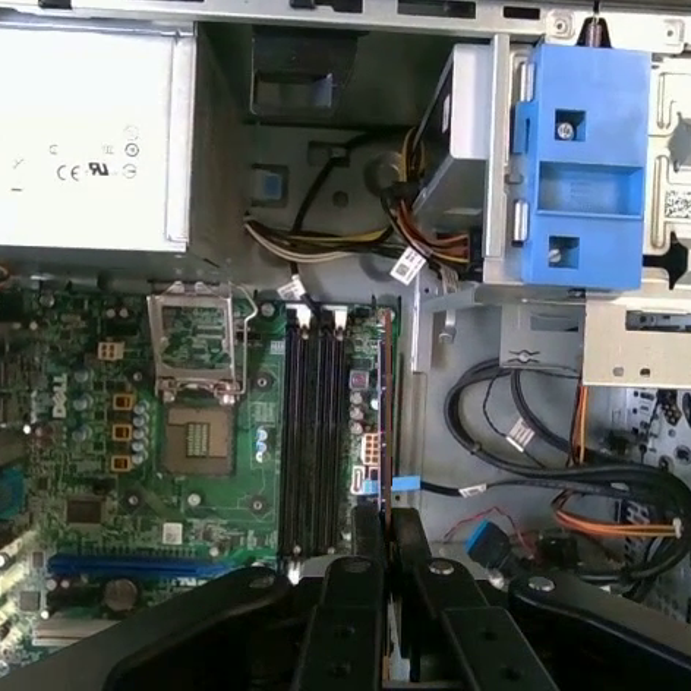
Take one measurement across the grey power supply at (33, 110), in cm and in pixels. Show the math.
Actual size ≈ 7.5 cm
Edge pixels: (28, 245), (36, 30)
Size in pixels = √((36 − 28)² + (245 − 30)²) = 215 px
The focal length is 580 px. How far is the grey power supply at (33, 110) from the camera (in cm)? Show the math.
Depth = focal length × actual size / size in pixels = 580 × 7.5 / 215 = 20.2 cm
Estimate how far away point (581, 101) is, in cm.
19.5
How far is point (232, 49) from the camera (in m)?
0.223
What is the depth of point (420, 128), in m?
0.287
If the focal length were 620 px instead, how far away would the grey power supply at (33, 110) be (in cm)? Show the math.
Depth = focal length × actual size / size in pixels = 620 × 7.5 / 215 = 21.6 cm
